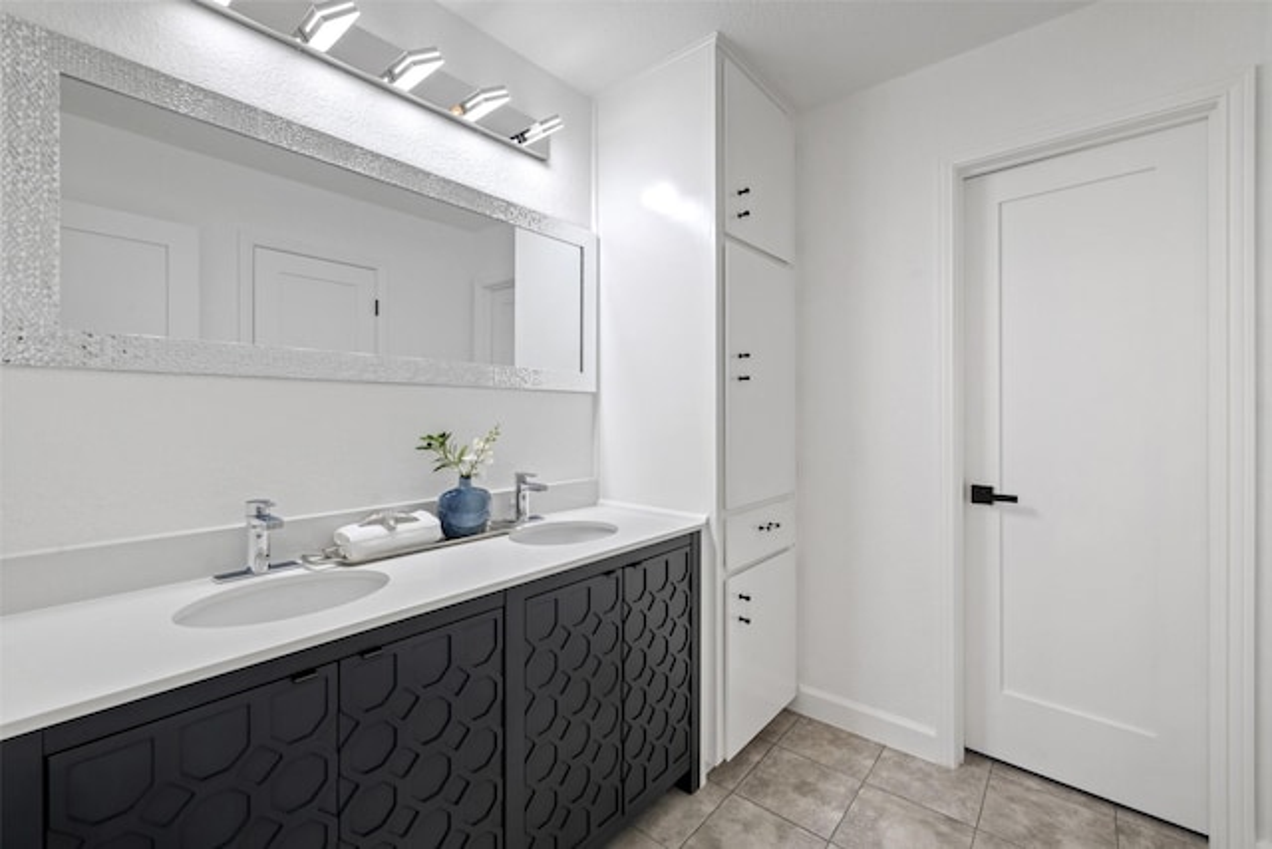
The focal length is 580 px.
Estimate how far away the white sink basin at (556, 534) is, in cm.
191.5
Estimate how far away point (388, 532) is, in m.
1.442
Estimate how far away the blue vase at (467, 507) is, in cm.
164.3
